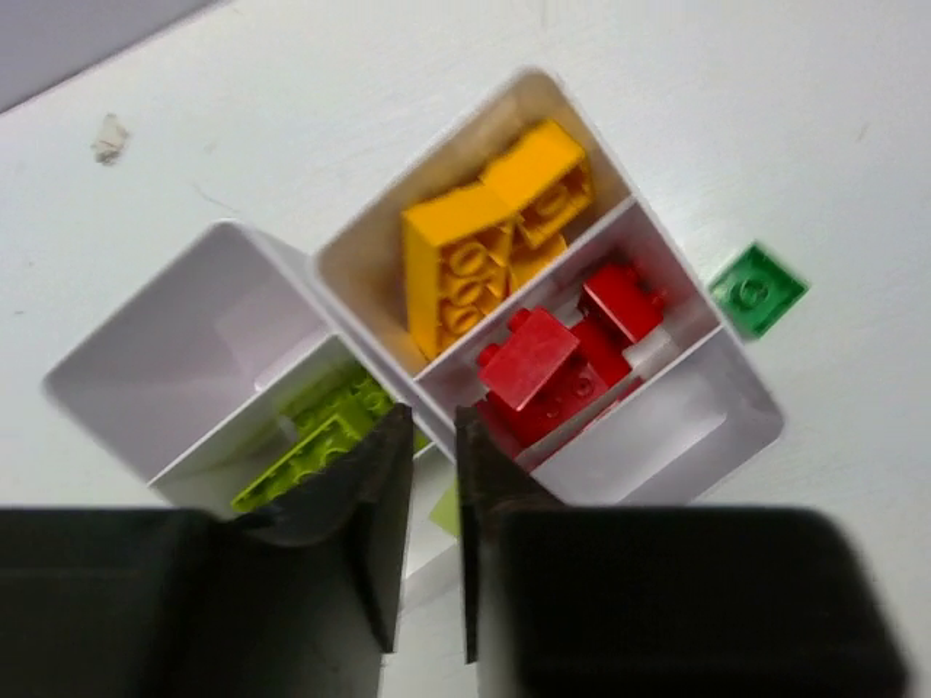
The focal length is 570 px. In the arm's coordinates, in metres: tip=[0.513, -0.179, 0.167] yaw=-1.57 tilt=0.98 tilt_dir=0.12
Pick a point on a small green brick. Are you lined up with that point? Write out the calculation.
Small green brick: pixel (754, 290)
Where the gripper would land if lowered straight down: (498, 410)
Gap right in the picture ≈ 0.122 m
Gap up in the picture ≈ 0.056 m
Picture right, in the arm's axes = (cos(yaw), sin(yaw)) = (cos(-1.57), sin(-1.57)) = (0.001, -1.000)
Picture up, in the arm's axes = (-sin(yaw), cos(yaw)) = (1.000, 0.001)
Move = gap right * picture right + gap up * picture up = 0.122 * (0.001, -1.000) + 0.056 * (1.000, 0.001) = (0.056, -0.122) m
Target = tip + move = (0.513, -0.179) + (0.056, -0.122) = (0.569, -0.301) m
Distance to move = sqrt(0.056^2 + (-0.122)^2) = 0.134 m
Lined up (within 0.02 m)? 0.134 >= 0.02, so no
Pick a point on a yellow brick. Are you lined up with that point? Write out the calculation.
Yellow brick: pixel (541, 178)
Where the gripper would land if lowered straight down: (498, 410)
Gap right in the picture ≈ 0.027 m
Gap up in the picture ≈ 0.078 m
Picture right, in the arm's axes = (cos(yaw), sin(yaw)) = (cos(-1.57), sin(-1.57)) = (0.001, -1.000)
Picture up, in the arm's axes = (-sin(yaw), cos(yaw)) = (1.000, 0.001)
Move = gap right * picture right + gap up * picture up = 0.027 * (0.001, -1.000) + 0.078 * (1.000, 0.001) = (0.078, -0.027) m
Target = tip + move = (0.513, -0.179) + (0.078, -0.027) = (0.591, -0.206) m
Distance to move = sqrt(0.078^2 + (-0.027)^2) = 0.083 m
Lined up (within 0.02 m)? 0.083 >= 0.02, so no
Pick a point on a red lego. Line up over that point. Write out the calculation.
Red lego: pixel (613, 297)
Where the gripper would land if lowered straight down: (498, 410)
Gap right in the picture ≈ 0.053 m
Gap up in the picture ≈ 0.045 m
Picture right, in the arm's axes = (cos(yaw), sin(yaw)) = (cos(-1.57), sin(-1.57)) = (0.001, -1.000)
Picture up, in the arm's axes = (-sin(yaw), cos(yaw)) = (1.000, 0.001)
Move = gap right * picture right + gap up * picture up = 0.053 * (0.001, -1.000) + 0.045 * (1.000, 0.001) = (0.045, -0.053) m
Target = tip + move = (0.513, -0.179) + (0.045, -0.053) = (0.558, -0.232) m
Distance to move = sqrt(0.045^2 + (-0.053)^2) = 0.070 m
Lined up before moving (within 0.02 m)? 0.070 >= 0.02, so no
